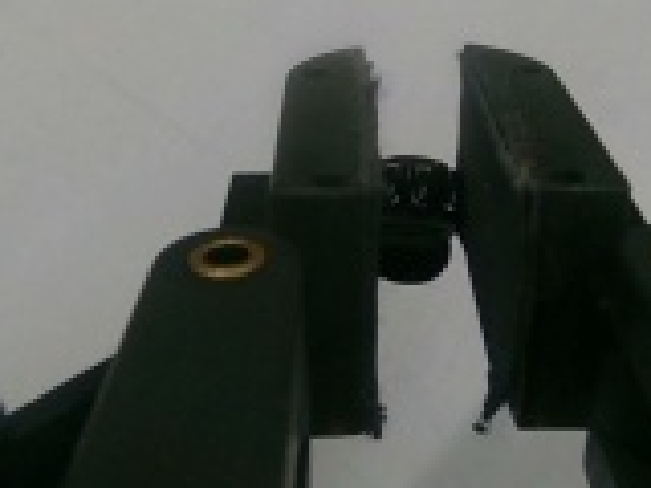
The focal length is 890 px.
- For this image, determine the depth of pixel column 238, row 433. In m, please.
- 0.061 metres.
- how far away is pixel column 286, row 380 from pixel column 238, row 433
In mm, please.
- Straight line: 6 millimetres.
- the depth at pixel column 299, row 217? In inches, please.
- Maybe 3.3 inches.
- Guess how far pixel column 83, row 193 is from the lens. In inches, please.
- Its depth is about 6.6 inches.
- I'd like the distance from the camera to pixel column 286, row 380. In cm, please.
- Roughly 6.5 centimetres from the viewpoint.
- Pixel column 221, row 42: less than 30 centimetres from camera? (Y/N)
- Y.
